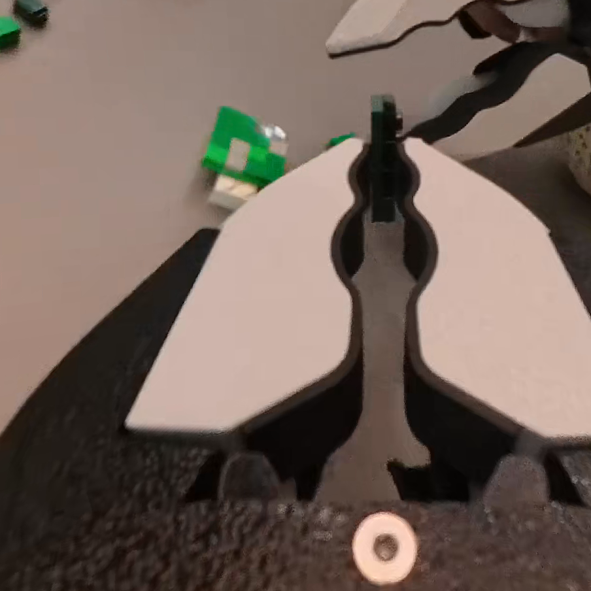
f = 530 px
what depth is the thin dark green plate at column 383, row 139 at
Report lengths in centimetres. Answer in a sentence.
From the viewpoint of this photo, the thin dark green plate at column 383, row 139 is 12.9cm away.
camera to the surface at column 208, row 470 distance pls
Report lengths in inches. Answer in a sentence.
In this image, the depth of the surface at column 208, row 470 is roughly 2.7in.
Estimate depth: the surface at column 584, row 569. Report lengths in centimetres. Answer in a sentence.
Relative to the camera, the surface at column 584, row 569 sits at a depth of 5.1cm.
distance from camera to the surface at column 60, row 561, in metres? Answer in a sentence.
The surface at column 60, row 561 lies at roughly 0.063m from the camera.
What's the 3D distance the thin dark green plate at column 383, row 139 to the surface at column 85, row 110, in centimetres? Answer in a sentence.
The thin dark green plate at column 383, row 139 and the surface at column 85, row 110 are 14.0cm apart.
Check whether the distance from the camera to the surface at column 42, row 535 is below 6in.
yes
